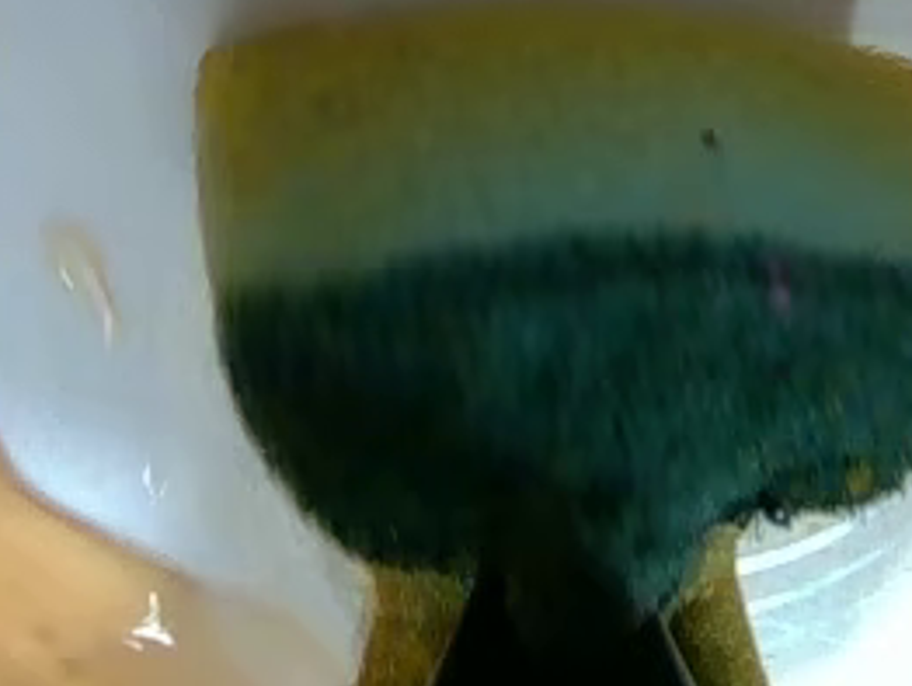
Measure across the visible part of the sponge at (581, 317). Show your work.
True span ~ 5.6 cm
Opposite edges: (457, 581), (724, 18)
Span in pixels = sqrt((724 - 457)**2 + (581 - 18)**2) = 623 px
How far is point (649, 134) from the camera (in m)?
0.10
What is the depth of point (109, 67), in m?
0.09
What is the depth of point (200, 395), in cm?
10.6
